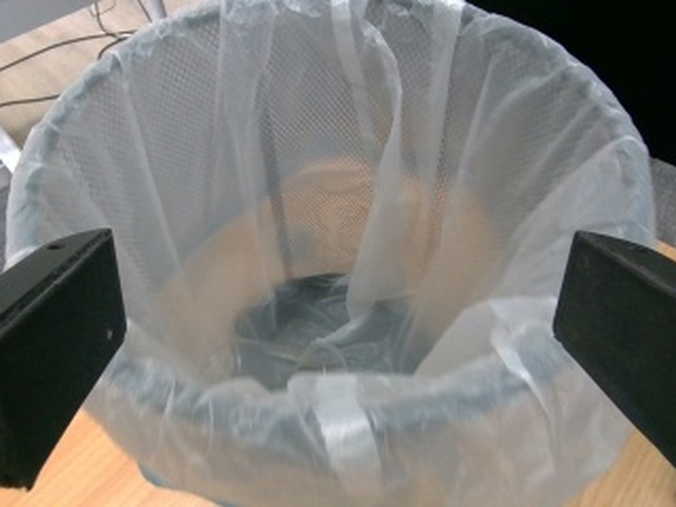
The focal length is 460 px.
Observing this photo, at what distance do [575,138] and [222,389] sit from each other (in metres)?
0.175

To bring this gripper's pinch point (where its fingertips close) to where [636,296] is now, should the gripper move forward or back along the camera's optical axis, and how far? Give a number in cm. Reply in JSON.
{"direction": "back", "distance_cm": 3.3}

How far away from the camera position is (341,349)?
0.384 meters

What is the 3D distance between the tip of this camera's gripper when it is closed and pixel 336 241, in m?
0.275

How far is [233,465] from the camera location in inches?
4.59

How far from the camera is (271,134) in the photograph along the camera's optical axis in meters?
0.289

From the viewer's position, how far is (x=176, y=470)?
0.404ft

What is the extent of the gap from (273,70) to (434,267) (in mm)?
166

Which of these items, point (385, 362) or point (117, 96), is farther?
point (385, 362)

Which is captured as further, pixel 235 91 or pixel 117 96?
pixel 235 91

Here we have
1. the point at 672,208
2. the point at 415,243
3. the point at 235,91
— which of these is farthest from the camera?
the point at 672,208

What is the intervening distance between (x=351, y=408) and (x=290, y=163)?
0.739ft

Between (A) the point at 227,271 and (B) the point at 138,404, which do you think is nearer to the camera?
(B) the point at 138,404

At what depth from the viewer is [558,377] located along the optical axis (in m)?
0.119

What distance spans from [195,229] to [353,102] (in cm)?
12.6

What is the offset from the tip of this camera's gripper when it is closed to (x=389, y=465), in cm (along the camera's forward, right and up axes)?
(0.2, 1.0, -5.0)

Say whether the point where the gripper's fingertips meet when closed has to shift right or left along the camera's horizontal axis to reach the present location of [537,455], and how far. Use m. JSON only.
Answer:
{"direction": "right", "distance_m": 0.048}

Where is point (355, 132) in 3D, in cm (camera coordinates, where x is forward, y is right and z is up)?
(29.7, 1.1, 7.8)

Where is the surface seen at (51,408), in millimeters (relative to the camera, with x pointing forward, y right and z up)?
(71, -46, -25)

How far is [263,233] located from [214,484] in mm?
237

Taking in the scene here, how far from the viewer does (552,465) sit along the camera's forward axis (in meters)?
0.124

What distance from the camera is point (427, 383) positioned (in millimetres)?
121

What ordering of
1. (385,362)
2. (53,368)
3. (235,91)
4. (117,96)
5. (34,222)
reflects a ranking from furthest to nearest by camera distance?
(385,362)
(235,91)
(117,96)
(34,222)
(53,368)

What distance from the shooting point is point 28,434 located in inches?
2.57

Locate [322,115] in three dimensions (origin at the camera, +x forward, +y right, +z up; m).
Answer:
(0.287, -0.010, 0.087)

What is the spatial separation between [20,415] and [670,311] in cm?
9.9

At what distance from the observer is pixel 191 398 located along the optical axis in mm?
115
